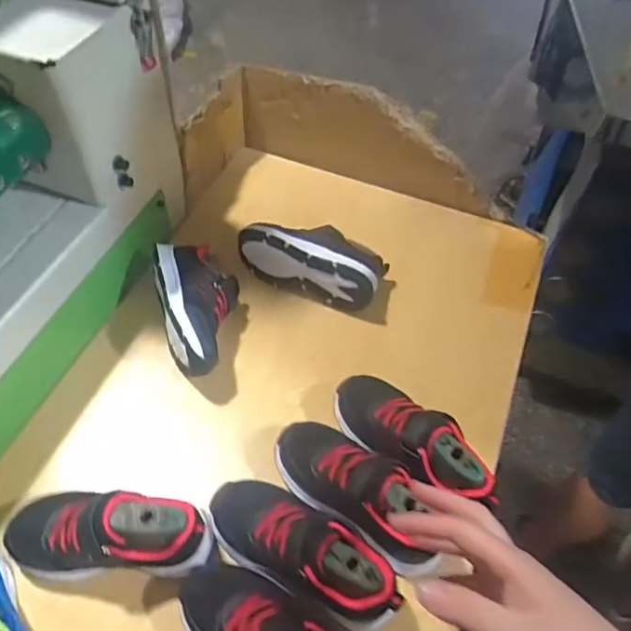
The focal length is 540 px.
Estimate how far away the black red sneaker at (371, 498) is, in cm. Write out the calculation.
Edges: (282, 429), (469, 572)
Real size across the view ≈ 21.6 cm
Size in pixels = √((469 - 282)² + (572 - 429)²) = 235 px
Depth = focal length · real size / size in pixels = 540 · 21.6 / 235 = 49.6 cm
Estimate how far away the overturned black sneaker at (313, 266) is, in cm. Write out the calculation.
Edges: (238, 232), (379, 285)
Real size across the view ≈ 18.7 cm
Size in pixels = √((379 - 238)² + (285 - 232)²) = 151 px
Depth = focal length · real size / size in pixels = 540 · 18.7 / 151 = 66.9 cm
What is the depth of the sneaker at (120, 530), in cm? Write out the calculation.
Edges: (2, 538), (213, 538)
Real size across the view ≈ 18.7 cm
Size in pixels = 213 - 2 = 211 px
Depth = focal length · real size / size in pixels = 540 · 18.7 / 211 = 47.9 cm
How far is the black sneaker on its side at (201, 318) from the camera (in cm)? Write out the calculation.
Edges: (193, 245), (193, 377)
Real size across the view ≈ 15.4 cm
Size in pixels = 377 - 245 = 132 px
Depth = focal length · real size / size in pixels = 540 · 15.4 / 132 = 63.0 cm
